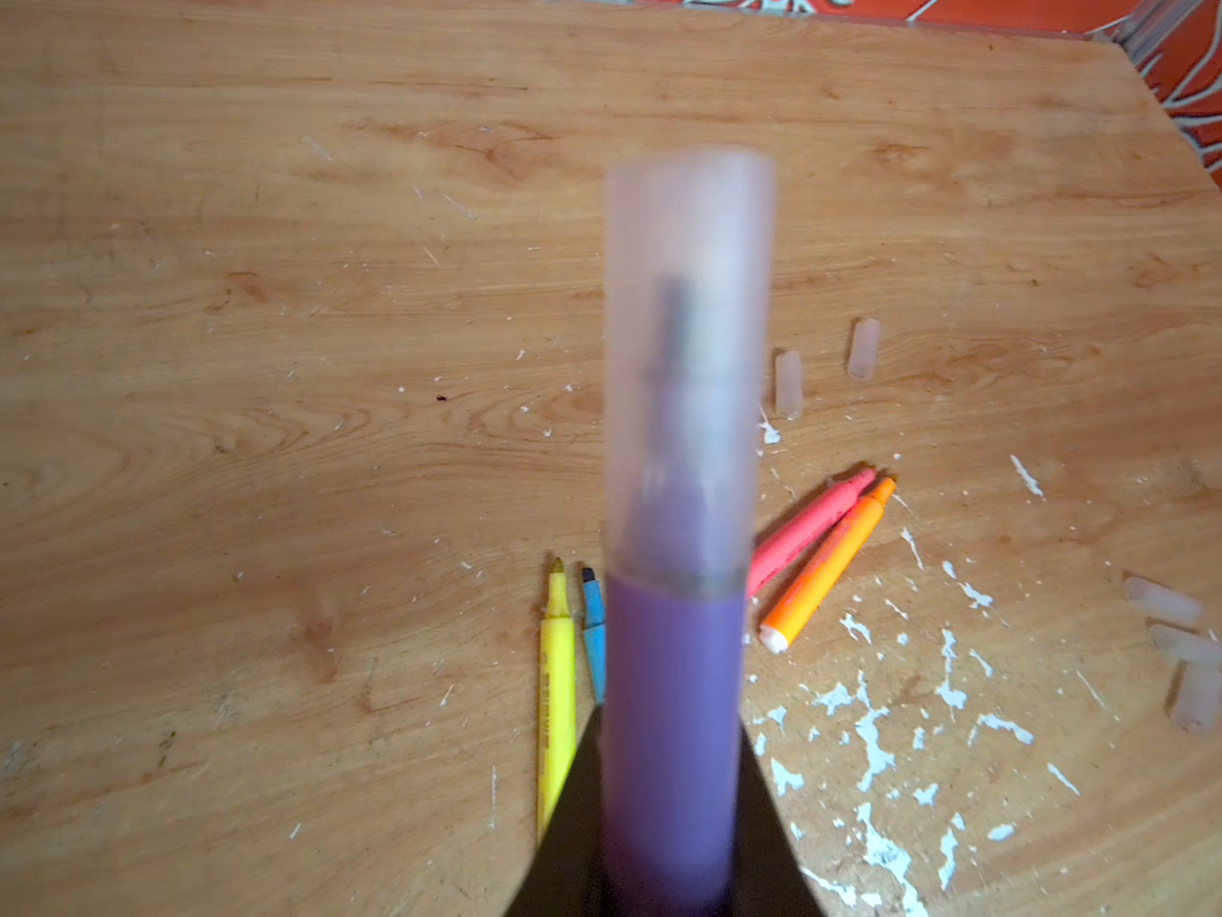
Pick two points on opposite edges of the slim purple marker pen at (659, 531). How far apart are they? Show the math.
Actual span ≈ 1.4 cm
Opposite edges: (606, 530), (751, 533)
Apparent span = √((751 - 606)² + (533 - 530)²) = 145 px
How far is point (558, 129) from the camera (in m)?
0.365
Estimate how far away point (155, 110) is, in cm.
30.8
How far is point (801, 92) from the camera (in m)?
0.433
